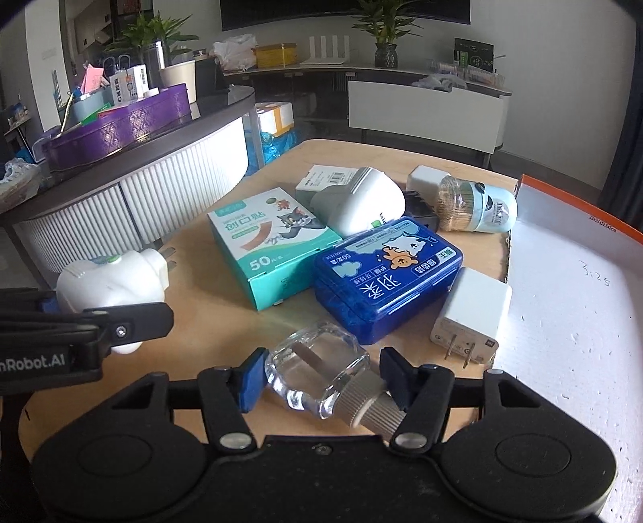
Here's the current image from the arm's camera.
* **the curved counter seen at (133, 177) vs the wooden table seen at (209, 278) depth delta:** 20.4 cm
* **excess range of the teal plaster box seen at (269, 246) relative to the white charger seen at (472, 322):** 4.6 cm
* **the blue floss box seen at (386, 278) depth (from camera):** 15.9 cm
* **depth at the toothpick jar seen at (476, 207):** 20.9 cm
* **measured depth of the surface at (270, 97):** 120.4 cm
